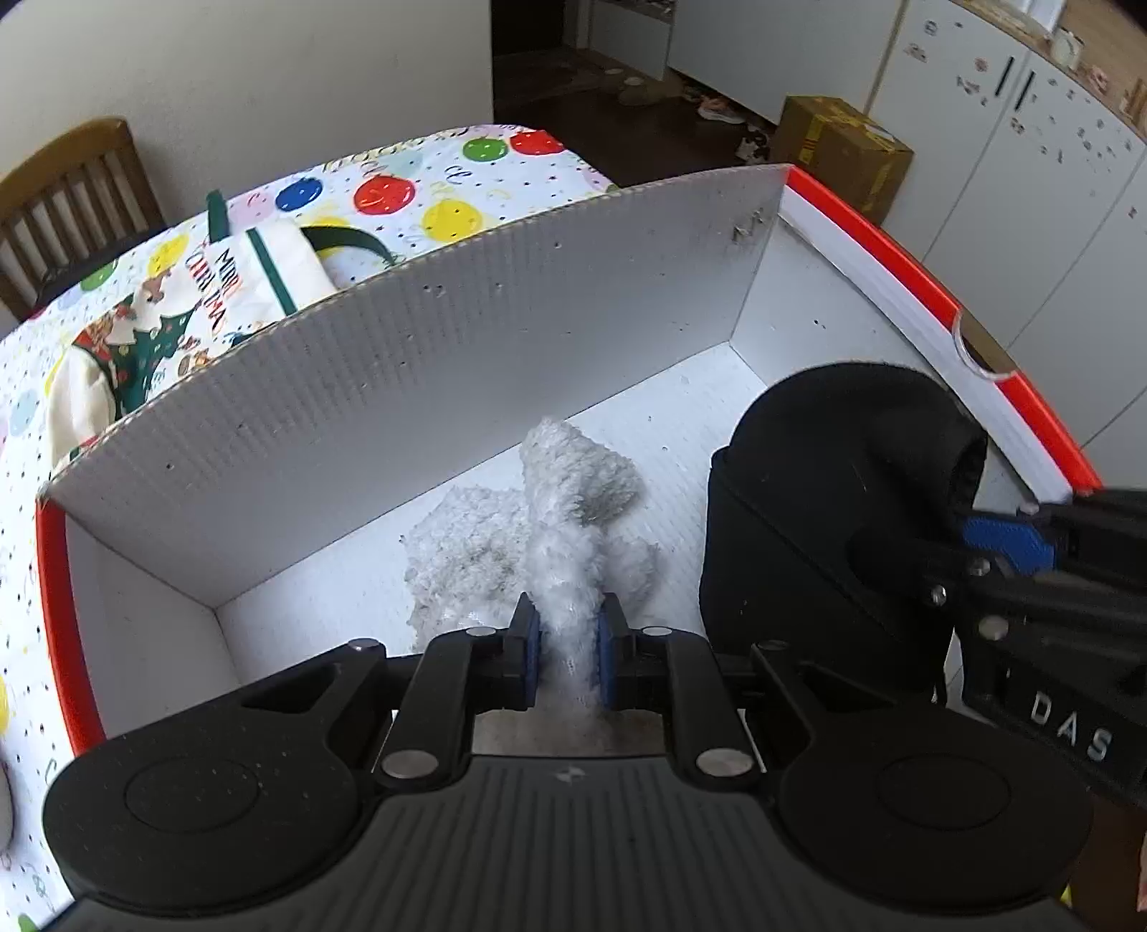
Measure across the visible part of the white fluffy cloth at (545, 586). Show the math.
Physical size ≈ 8.0 cm
Edges: (410, 590), (651, 584)
Size in pixels = √((651 - 410)² + (590 - 584)²) = 241 px
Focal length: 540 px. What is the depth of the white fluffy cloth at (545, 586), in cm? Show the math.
Distance = focal length · physical size / size in pixels = 540 · 8.0 / 241 = 17.9 cm
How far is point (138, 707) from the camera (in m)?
0.095
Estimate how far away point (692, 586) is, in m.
0.203
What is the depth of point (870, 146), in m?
1.120
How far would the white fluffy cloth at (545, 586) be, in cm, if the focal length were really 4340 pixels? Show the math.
Distance = focal length · physical size / size in pixels = 4340 · 8.0 / 241 = 144.1 cm
